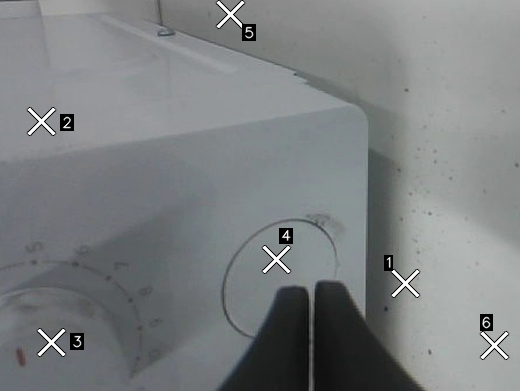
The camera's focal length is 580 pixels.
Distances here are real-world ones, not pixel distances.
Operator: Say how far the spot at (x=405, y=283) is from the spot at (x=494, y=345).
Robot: 3.7 centimeters.
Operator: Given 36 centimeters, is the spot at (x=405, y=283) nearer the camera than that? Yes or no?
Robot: Yes.
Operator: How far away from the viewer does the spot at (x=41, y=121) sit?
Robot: 14.3 centimeters.
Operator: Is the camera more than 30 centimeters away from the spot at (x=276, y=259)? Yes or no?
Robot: No.
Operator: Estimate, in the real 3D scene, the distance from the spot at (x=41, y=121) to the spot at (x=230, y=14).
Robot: 14.9 centimeters.
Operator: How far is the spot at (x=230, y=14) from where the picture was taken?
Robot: 27.0 centimeters.
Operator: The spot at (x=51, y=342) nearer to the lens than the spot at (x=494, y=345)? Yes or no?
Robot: Yes.
